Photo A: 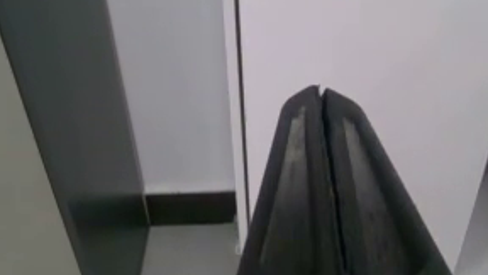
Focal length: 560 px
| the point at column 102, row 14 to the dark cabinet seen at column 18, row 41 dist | 25cm. |
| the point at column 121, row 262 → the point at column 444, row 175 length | 47cm. |
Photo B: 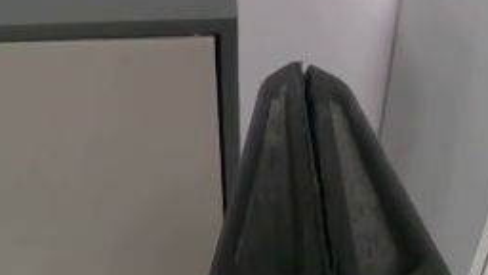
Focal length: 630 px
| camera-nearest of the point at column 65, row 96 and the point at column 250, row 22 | The point at column 65, row 96. |
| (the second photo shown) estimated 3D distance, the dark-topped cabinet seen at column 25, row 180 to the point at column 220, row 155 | 13cm. |
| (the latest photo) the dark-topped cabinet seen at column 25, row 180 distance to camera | 43cm. |
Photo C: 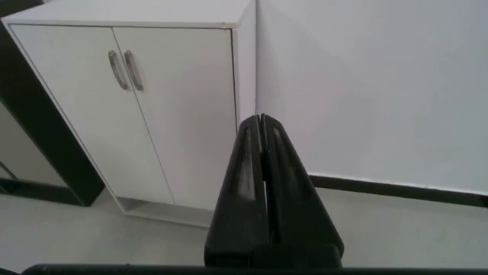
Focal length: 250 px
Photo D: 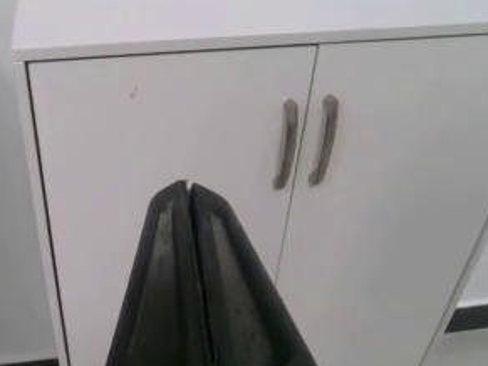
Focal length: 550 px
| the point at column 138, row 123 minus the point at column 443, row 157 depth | -13cm. |
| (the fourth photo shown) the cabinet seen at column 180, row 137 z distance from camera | 50cm. |
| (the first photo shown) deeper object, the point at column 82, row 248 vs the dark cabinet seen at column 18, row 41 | The point at column 82, row 248. |
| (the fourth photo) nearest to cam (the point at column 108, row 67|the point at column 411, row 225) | The point at column 108, row 67. |
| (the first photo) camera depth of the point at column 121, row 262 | 80cm. |
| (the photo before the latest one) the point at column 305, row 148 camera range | 109cm. |
